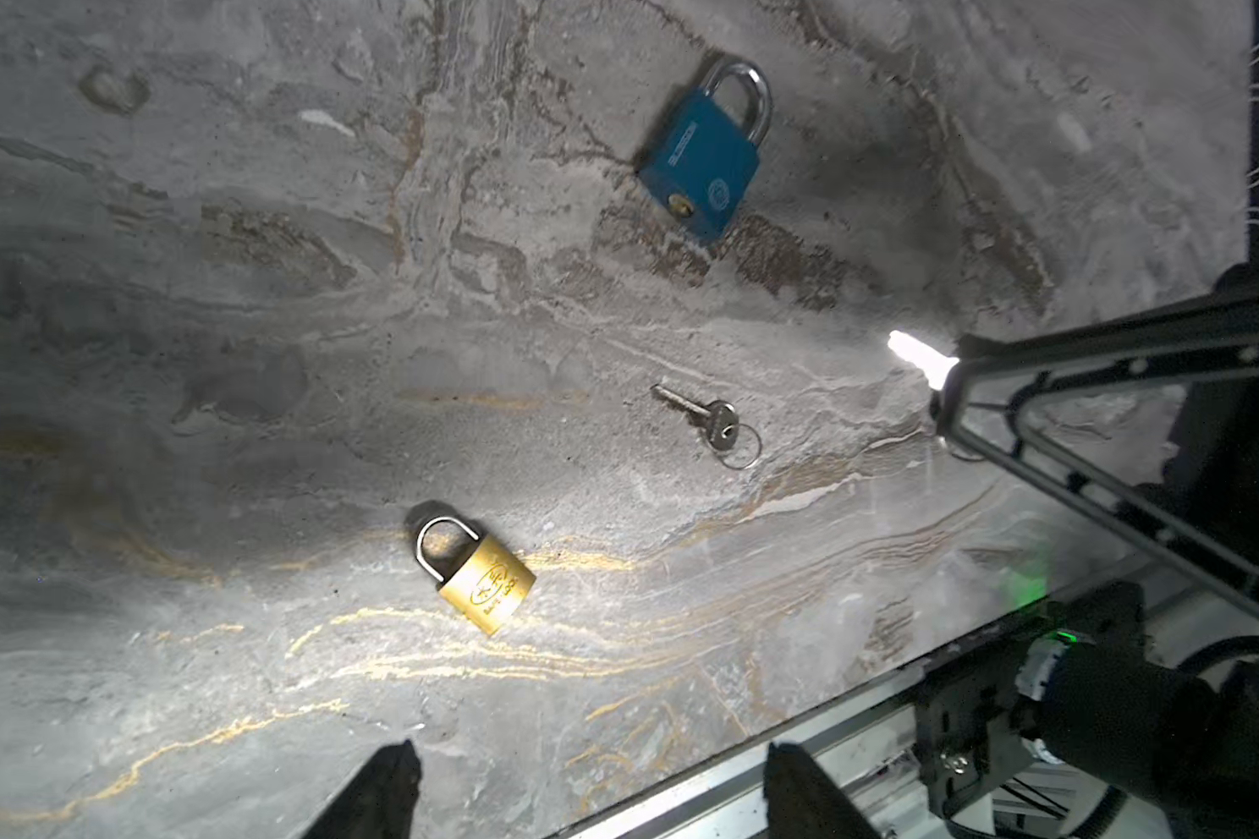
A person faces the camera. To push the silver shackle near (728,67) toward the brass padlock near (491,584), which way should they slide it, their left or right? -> right
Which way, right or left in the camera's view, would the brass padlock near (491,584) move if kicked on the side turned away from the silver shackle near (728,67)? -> right
